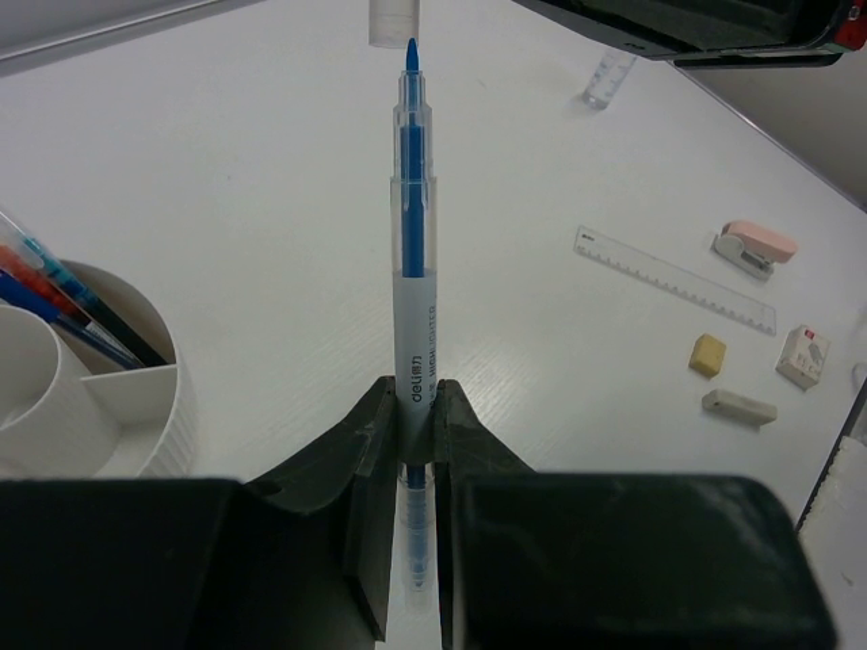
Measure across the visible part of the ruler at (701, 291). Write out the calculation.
True size ≈ 20.9 cm
Edge pixels: (576, 238), (776, 323)
Apparent size = √((776 − 576)² + (323 − 238)²) = 217 px
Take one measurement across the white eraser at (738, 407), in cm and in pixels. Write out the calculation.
True size ≈ 5.8 cm
Edge pixels: (704, 396), (775, 419)
Apparent size = √((775 − 704)² + (419 − 396)²) = 75 px
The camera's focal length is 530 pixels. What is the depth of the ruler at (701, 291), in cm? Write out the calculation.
Distance from the camera = focal length × true size / apparent size = 530 × 20.9 / 217 = 51.0 cm
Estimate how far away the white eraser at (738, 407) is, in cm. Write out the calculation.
Distance from the camera = focal length × true size / apparent size = 530 × 5.8 / 75 = 41.0 cm
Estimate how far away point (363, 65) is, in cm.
54.6
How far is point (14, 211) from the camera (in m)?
0.38
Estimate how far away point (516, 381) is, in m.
0.41
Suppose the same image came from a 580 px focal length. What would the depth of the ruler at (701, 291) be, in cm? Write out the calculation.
Distance from the camera = focal length × true size / apparent size = 580 × 20.9 / 217 = 55.9 cm
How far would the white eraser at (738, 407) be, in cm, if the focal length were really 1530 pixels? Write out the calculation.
Distance from the camera = focal length × true size / apparent size = 1530 × 5.8 / 75 = 118.3 cm
